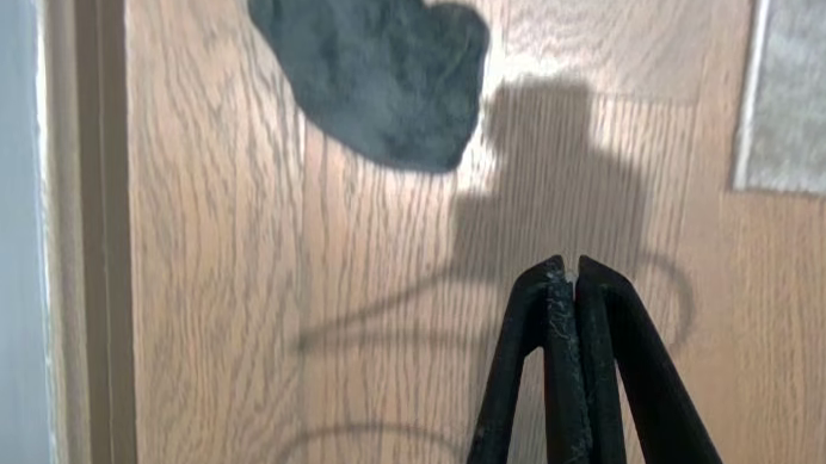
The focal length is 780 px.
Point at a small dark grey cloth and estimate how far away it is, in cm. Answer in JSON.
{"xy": [378, 54], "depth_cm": 45.3}
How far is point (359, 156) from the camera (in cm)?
51.0
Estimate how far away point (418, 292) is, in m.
0.536
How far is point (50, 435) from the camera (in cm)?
47.9
